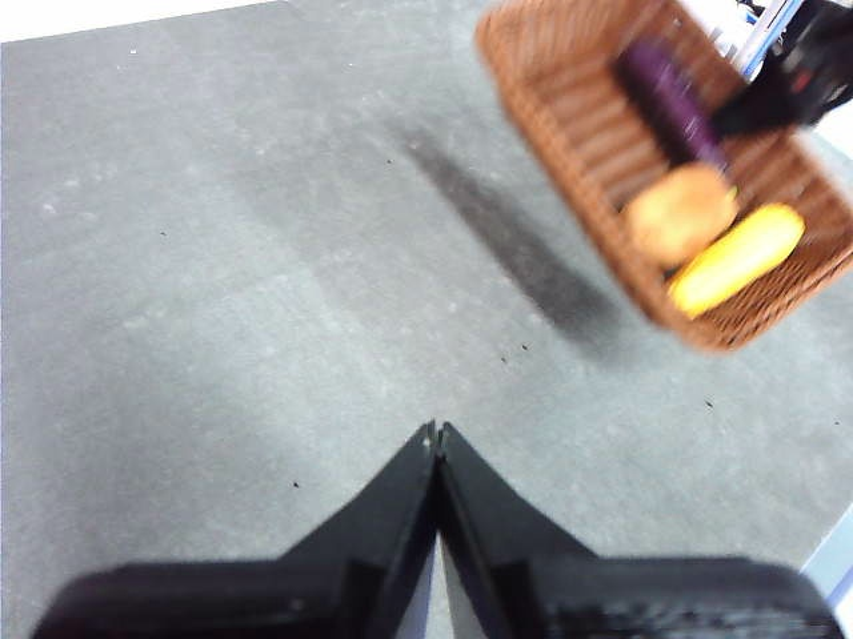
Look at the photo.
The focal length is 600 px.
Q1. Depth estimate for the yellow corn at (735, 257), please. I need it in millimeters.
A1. 423 mm

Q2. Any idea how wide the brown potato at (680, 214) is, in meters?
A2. 0.061 m

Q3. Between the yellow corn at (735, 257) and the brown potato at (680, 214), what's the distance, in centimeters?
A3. 4.7 cm

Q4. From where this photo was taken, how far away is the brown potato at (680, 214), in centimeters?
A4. 43.2 cm

